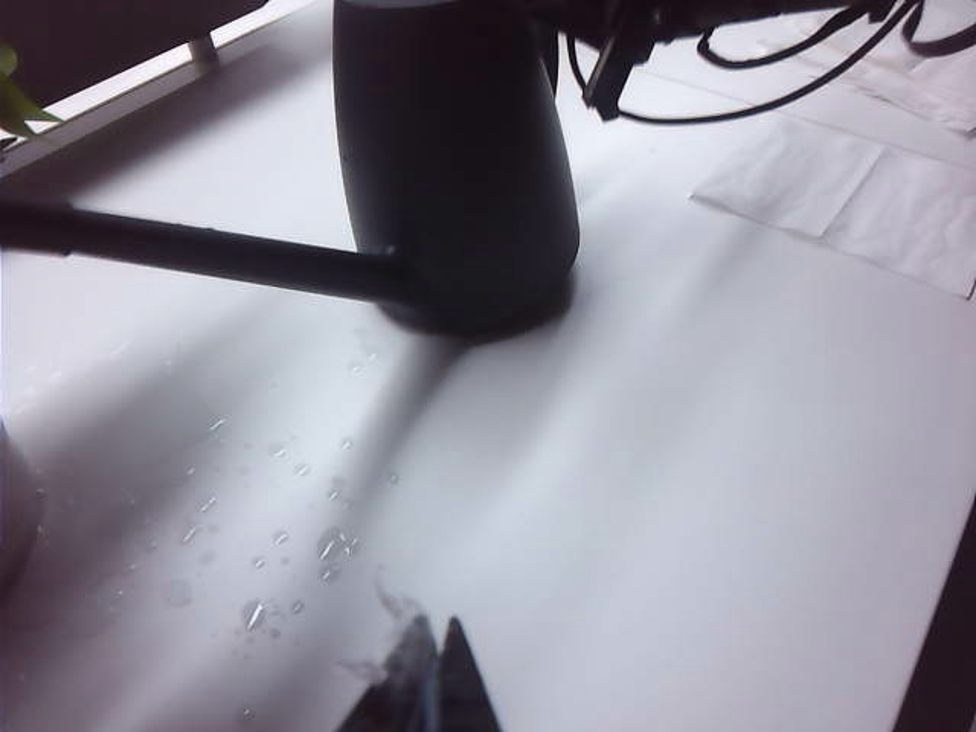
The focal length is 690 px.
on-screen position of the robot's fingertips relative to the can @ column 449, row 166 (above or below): Below.
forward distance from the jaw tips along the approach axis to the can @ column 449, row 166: 296 millimeters.
